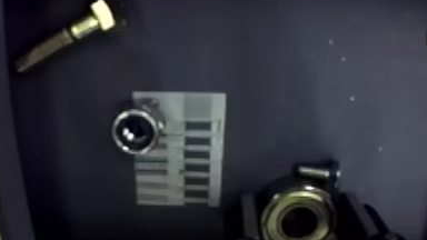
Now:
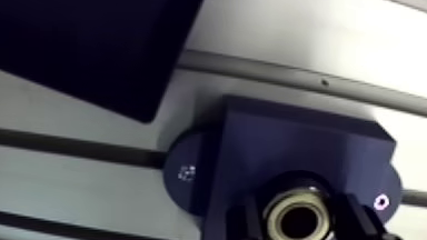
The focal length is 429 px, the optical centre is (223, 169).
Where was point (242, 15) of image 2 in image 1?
out of view
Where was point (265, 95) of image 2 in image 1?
out of view
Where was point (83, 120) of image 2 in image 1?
out of view
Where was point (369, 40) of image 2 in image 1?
out of view
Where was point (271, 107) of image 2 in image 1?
out of view
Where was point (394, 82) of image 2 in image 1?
out of view
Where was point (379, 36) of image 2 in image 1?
out of view
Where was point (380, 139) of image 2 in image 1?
out of view
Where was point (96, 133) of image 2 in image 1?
out of view
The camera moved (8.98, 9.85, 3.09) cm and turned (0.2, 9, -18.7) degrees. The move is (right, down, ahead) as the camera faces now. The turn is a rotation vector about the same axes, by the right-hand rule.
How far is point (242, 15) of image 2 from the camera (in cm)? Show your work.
Match in image 1: out of view, so can't triangulate
Depth ≈ 17.2 cm
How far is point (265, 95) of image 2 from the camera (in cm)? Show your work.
Match in image 1: out of view, so can't triangulate
Depth ≈ 18.9 cm
